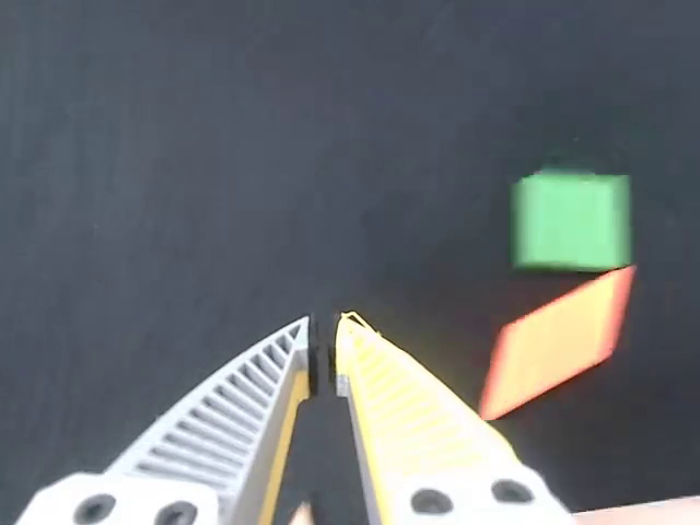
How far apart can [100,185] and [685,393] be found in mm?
220

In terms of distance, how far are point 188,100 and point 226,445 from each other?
0.459 ft

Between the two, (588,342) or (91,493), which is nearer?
(91,493)

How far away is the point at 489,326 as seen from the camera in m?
0.176

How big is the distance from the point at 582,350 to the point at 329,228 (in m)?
0.099

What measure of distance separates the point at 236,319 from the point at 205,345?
13 mm

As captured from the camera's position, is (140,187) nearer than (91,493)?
No

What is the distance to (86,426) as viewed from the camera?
164 millimetres

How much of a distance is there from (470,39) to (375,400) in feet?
0.512

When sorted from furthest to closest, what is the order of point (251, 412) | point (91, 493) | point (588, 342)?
point (588, 342) > point (251, 412) > point (91, 493)

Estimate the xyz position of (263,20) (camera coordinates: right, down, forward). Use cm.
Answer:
(-2.9, -9.1, 19.3)

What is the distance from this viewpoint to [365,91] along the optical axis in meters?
0.189

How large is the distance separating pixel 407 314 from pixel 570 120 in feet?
0.321

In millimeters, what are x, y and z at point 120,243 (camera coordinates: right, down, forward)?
(-76, -4, 175)

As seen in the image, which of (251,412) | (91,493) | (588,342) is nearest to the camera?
(91,493)

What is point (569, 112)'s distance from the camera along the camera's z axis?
19.1 cm

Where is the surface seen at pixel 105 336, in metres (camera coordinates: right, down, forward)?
(-0.079, 0.027, 0.169)

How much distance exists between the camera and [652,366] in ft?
0.576

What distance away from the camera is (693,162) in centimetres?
18.9

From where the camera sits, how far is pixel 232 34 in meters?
0.191

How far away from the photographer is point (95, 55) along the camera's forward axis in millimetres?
188

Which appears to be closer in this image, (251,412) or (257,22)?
(251,412)

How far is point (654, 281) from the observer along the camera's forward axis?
0.181 meters
